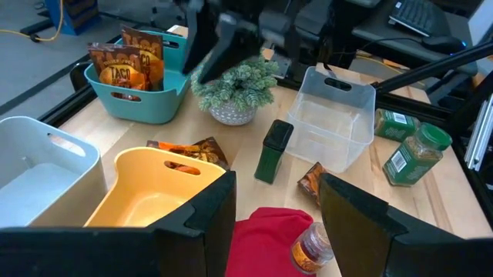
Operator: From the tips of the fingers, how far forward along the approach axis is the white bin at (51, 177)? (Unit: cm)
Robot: 19.9 centimeters forward.
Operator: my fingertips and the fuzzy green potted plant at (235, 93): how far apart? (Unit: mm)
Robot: About 305 millimeters straight-line.
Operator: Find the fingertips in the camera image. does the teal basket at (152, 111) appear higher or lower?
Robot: The teal basket at (152, 111) is higher in the camera image.
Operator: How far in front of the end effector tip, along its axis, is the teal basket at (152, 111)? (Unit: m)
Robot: Estimated 0.305 meters.
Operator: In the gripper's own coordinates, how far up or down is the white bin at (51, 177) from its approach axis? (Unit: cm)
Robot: It's 10.4 centimeters down in the gripper's frame.
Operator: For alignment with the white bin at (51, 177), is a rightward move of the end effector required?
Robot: No
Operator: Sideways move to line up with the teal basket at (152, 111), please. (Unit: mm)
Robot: Something like 169 millimeters to the left.
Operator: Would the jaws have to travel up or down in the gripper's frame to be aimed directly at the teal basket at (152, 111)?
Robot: It's down.
